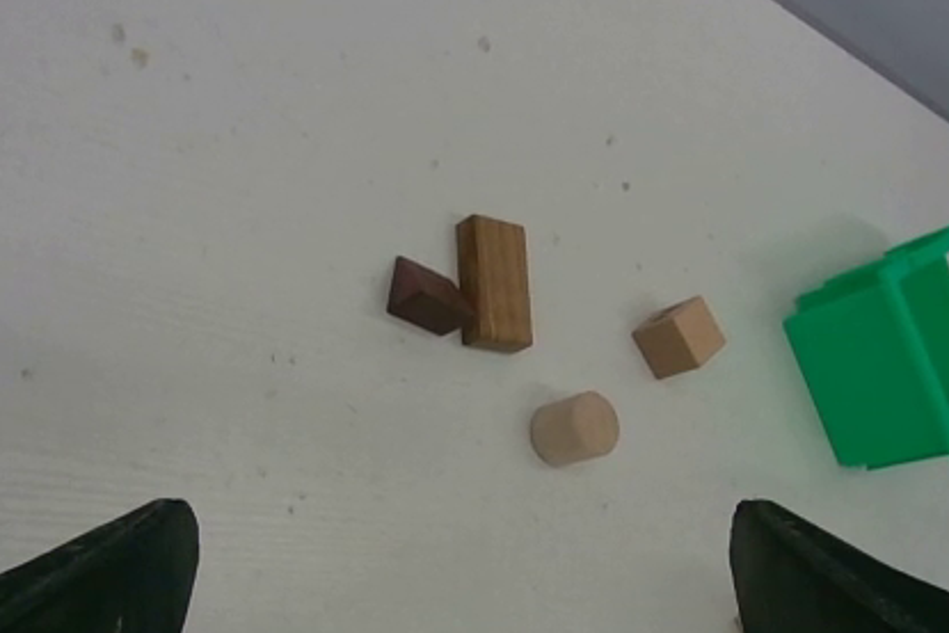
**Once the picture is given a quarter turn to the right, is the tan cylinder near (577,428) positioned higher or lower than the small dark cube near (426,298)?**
lower

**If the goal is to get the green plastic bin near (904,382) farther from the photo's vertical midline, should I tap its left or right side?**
left

